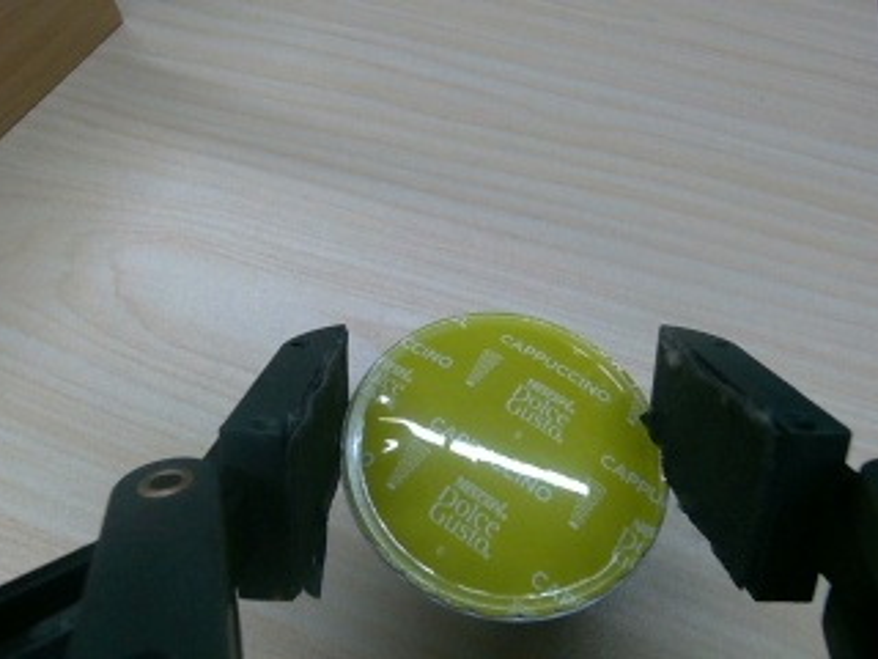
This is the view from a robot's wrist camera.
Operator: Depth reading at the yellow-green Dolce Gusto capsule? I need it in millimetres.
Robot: Roughly 81 mm.
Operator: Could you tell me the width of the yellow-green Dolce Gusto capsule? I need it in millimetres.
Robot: Roughly 44 mm.
